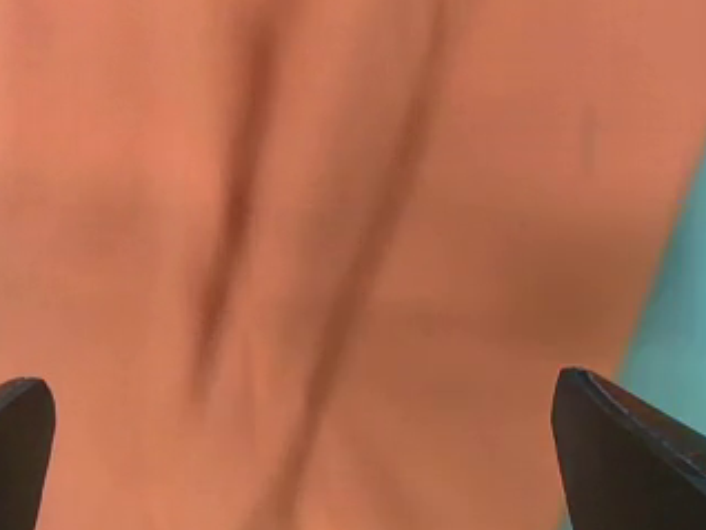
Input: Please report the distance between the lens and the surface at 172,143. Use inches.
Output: 8.7 in
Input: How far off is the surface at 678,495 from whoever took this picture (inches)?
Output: 3.8 in
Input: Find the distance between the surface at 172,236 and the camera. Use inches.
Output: 9.0 in
